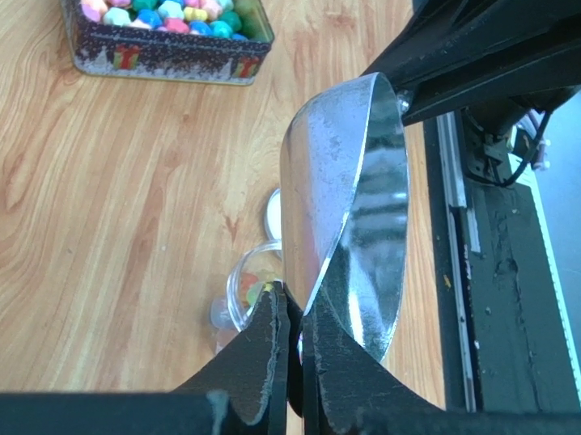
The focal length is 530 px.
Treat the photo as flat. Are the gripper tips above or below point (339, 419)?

Above.

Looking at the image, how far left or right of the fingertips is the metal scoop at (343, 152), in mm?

Right 12 mm.

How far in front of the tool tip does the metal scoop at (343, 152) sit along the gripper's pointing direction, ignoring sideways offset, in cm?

Around 3.0 cm.

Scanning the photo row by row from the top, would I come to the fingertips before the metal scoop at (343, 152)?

No.

